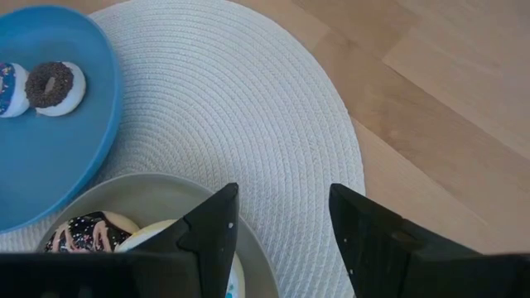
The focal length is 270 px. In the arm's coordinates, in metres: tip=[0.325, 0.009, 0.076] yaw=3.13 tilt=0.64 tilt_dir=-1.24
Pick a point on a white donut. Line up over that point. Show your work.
White donut: at (13, 75)
Spot straight below the gripper: (309, 203)
Gap right in the picture ≈ -0.248 m
Gap up in the picture ≈ 0.109 m
Picture right, in the arm's axes = (cos(yaw), sin(yaw)) = (cos(3.13), sin(3.13)) = (-1.000, 0.012)
Picture up, in the arm's axes = (-sin(yaw), cos(yaw)) = (-0.012, -1.000)
Move = gap right × picture right + gap up × picture up = -0.248 × (-1.000, 0.012) + 0.109 × (-0.012, -1.000) = (0.247, -0.112) m
Target = tip + move = (0.325, 0.009) + (0.247, -0.112) = (0.572, -0.103) m
Distance to move = √(0.247² + (-0.112)²) = 0.271 m
Lined up before the move (within 0.02 m)? 0.271 ≥ 0.02, so no
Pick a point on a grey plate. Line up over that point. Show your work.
Grey plate: at (153, 198)
Spot straight below the gripper: (309, 203)
Gap right in the picture ≈ -0.116 m
Gap up in the picture ≈ 0.004 m
Picture right, in the arm's axes = (cos(yaw), sin(yaw)) = (cos(3.13), sin(3.13)) = (-1.000, 0.012)
Picture up, in the arm's axes = (-sin(yaw), cos(yaw)) = (-0.012, -1.000)
Move = gap right × picture right + gap up × picture up = -0.116 × (-1.000, 0.012) + 0.004 × (-0.012, -1.000) = (0.116, -0.005) m
Target = tip + move = (0.325, 0.009) + (0.116, -0.005) = (0.441, 0.004) m
Distance to move = √(0.116² + (-0.005)²) = 0.116 m
Lined up before the move (within 0.02 m)? 0.116 ≥ 0.02, so no
